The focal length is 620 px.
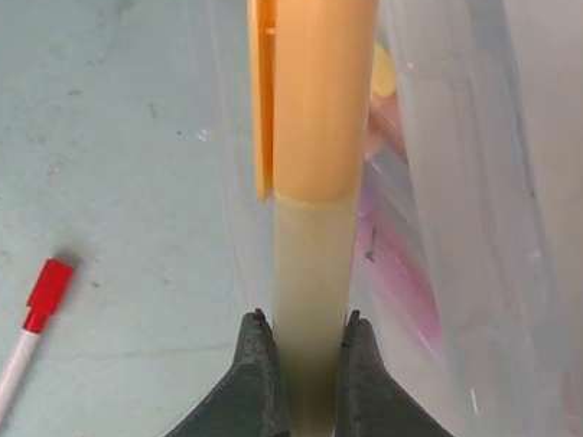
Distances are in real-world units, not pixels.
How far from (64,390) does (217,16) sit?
0.200 m

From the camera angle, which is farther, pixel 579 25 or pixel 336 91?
pixel 579 25

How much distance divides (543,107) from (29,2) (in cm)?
26.6

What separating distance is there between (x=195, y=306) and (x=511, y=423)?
17.1 cm

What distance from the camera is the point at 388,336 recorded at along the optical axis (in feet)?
0.773

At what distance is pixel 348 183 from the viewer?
101 mm

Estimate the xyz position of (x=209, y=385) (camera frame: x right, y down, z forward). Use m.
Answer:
(-0.041, 0.084, 0.309)

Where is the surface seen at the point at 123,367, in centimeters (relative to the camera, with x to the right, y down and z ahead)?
(-8.1, 7.2, 30.2)

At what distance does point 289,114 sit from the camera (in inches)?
3.75

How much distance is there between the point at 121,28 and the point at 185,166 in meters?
0.075

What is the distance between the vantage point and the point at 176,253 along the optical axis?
312mm

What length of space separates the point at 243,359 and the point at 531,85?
0.082 metres

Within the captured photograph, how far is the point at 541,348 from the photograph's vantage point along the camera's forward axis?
0.621 ft

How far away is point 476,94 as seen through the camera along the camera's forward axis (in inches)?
7.50

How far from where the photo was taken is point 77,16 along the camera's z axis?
0.313 metres

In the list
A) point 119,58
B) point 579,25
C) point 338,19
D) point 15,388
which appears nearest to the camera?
point 338,19

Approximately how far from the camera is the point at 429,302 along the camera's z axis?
9.23 inches

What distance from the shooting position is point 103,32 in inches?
12.41

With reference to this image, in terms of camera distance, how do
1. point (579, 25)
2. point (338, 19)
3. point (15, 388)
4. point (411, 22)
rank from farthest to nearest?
point (15, 388), point (411, 22), point (579, 25), point (338, 19)

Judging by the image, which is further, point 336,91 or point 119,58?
point 119,58

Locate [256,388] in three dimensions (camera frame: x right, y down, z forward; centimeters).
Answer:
(-0.5, 2.7, 9.6)

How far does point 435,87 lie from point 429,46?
0.013m

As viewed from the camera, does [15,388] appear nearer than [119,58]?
Yes
